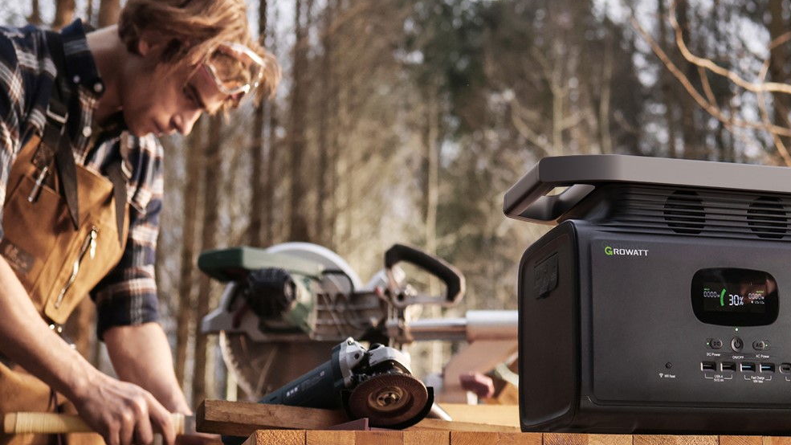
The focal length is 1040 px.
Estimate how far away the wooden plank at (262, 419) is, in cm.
145.8
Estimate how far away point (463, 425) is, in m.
1.598
